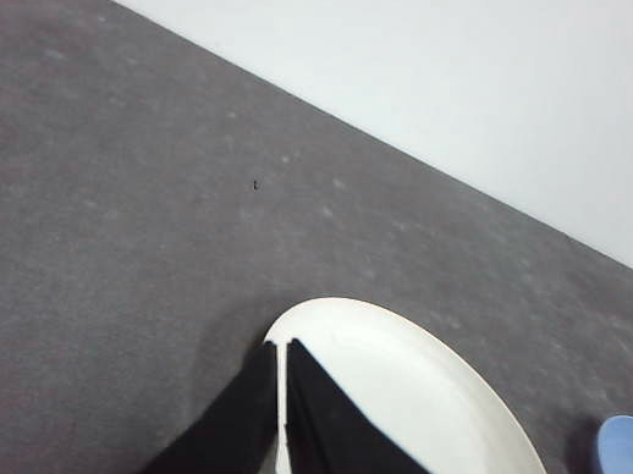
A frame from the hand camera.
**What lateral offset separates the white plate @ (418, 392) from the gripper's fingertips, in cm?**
It's 9.2 cm to the right.

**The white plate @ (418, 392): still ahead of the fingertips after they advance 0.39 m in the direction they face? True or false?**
False

